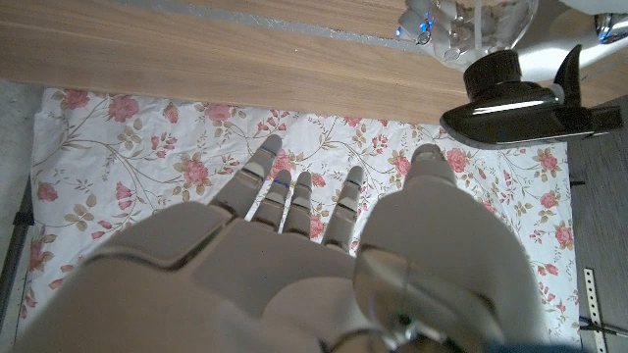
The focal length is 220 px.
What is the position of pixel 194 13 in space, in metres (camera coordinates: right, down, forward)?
(-0.181, -0.233, 0.322)

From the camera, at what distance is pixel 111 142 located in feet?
1.619

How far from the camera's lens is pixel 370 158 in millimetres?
648

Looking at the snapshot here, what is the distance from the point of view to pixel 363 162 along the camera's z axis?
25.26 inches

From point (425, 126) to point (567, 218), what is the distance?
2.049ft

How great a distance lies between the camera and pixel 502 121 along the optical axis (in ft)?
0.474

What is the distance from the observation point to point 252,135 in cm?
57.3

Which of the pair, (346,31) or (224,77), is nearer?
(346,31)

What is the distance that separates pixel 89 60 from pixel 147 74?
85mm

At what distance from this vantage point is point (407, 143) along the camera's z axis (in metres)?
0.683

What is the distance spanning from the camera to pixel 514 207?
0.749 metres

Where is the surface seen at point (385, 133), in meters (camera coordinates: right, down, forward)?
(0.207, -0.143, 0.669)

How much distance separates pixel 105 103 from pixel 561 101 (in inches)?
29.31

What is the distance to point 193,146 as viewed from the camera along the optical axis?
0.541 metres

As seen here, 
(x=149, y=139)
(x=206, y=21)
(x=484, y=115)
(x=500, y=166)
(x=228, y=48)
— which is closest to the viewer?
(x=484, y=115)

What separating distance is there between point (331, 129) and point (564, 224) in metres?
0.899

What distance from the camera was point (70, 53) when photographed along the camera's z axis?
0.384 m

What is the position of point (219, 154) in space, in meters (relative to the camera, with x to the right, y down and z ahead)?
(-0.249, -0.070, 0.551)

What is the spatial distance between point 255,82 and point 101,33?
0.808 ft

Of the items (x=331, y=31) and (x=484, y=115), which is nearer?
(x=484, y=115)

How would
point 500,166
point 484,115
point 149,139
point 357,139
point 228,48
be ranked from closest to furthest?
point 484,115, point 228,48, point 149,139, point 357,139, point 500,166

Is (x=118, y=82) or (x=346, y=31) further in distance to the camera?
(x=118, y=82)

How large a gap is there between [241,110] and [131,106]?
246mm
